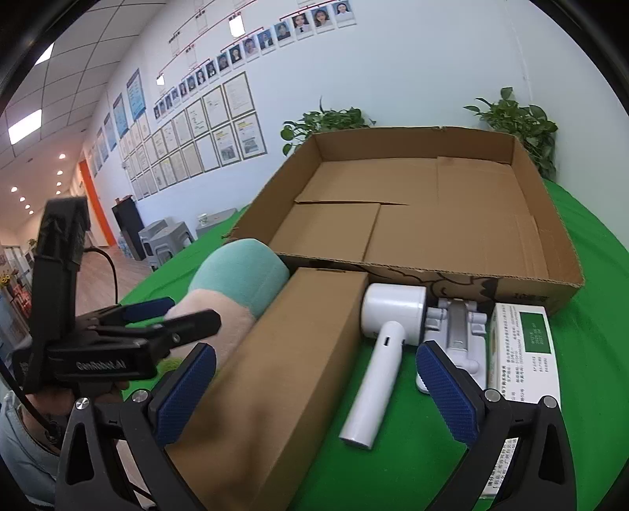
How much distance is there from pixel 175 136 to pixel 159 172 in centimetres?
53.3

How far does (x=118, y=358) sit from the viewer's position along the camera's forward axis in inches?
4.25

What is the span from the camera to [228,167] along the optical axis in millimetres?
1615

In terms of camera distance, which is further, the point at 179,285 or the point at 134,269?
the point at 134,269

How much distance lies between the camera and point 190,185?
1.884 meters

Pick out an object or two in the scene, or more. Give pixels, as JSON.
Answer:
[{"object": "long closed cardboard box", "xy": [275, 373]}, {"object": "white-and-green carton", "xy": [525, 345]}, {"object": "big open cardboard tray", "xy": [452, 271]}]

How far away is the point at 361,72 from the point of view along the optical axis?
0.914 metres

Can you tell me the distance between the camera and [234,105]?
128.1 centimetres

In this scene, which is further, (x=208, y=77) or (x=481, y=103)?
(x=208, y=77)

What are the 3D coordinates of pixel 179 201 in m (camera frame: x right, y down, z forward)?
(-1.355, -0.722, 2.073)

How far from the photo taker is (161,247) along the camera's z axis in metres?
1.802

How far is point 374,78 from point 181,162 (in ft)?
5.676

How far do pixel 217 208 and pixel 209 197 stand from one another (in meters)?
0.127

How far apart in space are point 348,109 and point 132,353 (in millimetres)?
1370

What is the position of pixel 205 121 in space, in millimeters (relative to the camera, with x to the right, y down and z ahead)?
(-830, -1151, 1428)

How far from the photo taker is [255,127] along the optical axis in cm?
134.1

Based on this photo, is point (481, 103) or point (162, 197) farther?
point (162, 197)

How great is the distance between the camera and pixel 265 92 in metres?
1.160
